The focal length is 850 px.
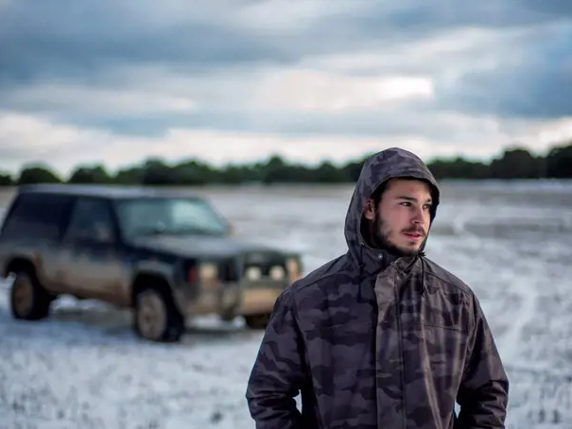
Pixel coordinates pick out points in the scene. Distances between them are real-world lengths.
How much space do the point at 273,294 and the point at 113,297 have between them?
69.5 inches

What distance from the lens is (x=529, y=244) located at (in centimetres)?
2166

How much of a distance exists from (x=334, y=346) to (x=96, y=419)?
12.3 ft

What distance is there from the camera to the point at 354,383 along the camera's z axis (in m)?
2.51

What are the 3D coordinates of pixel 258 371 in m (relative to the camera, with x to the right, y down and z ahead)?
(-0.08, 0.48, 2.59)

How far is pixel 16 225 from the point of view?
10.8 meters

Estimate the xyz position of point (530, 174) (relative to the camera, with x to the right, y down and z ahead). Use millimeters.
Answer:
(7289, -1196, 25260)

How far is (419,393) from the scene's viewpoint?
98.3 inches

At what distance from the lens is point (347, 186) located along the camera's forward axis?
4534cm

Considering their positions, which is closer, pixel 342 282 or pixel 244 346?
pixel 342 282

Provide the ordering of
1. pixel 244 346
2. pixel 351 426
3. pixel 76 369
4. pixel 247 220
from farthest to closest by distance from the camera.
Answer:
pixel 247 220 → pixel 244 346 → pixel 76 369 → pixel 351 426

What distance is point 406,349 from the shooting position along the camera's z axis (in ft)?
8.23

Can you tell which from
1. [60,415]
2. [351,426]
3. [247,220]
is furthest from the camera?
[247,220]

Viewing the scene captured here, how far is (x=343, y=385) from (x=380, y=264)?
38cm

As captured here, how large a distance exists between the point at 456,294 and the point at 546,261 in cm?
1585

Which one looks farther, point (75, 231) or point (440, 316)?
point (75, 231)

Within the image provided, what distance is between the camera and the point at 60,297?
11607 millimetres

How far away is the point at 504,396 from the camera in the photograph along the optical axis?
2.59 meters

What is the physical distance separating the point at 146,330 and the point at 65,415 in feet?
9.89

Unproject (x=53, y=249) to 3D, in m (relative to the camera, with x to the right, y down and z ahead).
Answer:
(-2.76, 0.42, 10.14)

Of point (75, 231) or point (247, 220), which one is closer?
point (75, 231)

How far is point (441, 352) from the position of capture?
254cm

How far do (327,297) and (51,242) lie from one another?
820 cm
